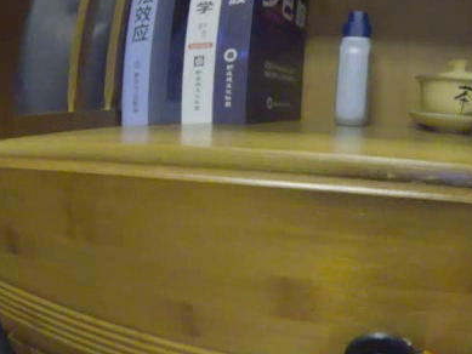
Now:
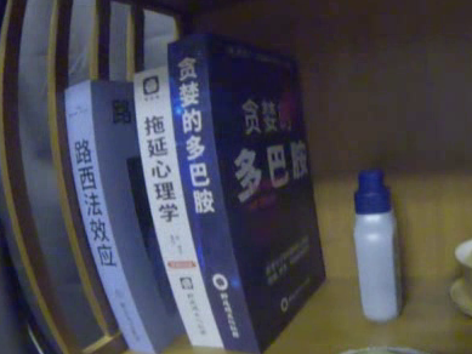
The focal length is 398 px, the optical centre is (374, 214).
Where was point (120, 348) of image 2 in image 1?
[114, 120]
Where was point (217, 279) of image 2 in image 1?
[229, 53]
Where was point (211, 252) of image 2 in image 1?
[231, 33]
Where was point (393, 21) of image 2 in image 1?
out of view
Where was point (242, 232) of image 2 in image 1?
[257, 26]
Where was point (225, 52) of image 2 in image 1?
out of view
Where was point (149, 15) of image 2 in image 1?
out of view
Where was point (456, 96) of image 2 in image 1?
out of view
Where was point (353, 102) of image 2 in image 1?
out of view
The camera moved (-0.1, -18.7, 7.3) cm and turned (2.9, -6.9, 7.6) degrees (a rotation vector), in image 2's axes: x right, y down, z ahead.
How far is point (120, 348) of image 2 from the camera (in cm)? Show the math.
In image 1: (114, 120)
Lens distortion: too large to triangulate
Depth by eye ≈ 26.8 cm
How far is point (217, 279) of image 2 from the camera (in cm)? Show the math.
In image 1: (229, 53)
Lens distortion: too large to triangulate
Depth by eye ≈ 26.9 cm
